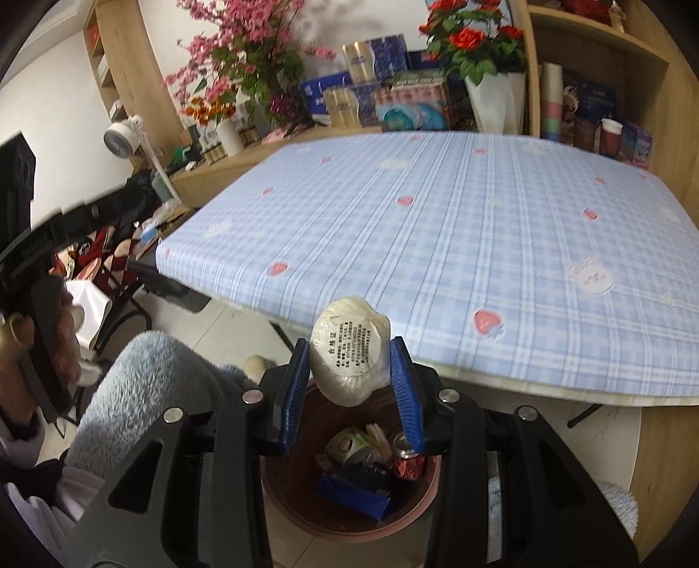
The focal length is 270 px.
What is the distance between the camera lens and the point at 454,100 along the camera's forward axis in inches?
24.66

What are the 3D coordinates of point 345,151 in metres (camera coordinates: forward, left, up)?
(0.615, 0.011, 0.320)

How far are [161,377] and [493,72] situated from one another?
0.78 meters

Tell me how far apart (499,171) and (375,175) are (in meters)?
0.23

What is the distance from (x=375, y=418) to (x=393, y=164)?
1.667ft

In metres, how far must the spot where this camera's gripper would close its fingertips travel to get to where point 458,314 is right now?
0.14

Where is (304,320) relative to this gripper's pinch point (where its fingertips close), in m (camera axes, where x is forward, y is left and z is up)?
(0.166, 0.052, -0.008)

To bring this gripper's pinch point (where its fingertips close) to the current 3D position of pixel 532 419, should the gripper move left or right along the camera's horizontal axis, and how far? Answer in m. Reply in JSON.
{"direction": "right", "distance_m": 0.054}

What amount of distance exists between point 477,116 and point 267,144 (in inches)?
36.23

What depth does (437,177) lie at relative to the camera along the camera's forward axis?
0.41 m

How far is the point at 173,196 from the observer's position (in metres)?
1.50

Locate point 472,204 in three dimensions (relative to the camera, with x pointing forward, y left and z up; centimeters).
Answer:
(34.1, -17.2, 10.6)

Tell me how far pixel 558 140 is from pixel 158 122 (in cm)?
228.7

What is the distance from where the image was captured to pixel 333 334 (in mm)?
119

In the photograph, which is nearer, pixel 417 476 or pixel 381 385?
pixel 381 385

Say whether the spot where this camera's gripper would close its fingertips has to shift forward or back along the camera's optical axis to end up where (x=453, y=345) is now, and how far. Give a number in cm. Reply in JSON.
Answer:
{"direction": "forward", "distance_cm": 9.0}

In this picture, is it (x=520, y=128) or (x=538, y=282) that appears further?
(x=520, y=128)

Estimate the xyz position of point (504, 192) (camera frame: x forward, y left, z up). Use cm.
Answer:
(34.6, -23.6, 13.5)

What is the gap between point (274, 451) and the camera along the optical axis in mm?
64

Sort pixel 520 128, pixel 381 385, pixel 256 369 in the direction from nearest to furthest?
pixel 381 385 → pixel 520 128 → pixel 256 369

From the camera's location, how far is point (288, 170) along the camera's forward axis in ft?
2.03

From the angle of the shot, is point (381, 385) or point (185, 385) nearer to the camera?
point (381, 385)

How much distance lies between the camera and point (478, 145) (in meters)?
0.49

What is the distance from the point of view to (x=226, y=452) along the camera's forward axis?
0.05 meters

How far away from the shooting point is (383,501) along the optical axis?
29.3cm

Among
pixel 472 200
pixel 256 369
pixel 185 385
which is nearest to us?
pixel 185 385

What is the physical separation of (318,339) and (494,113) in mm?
696
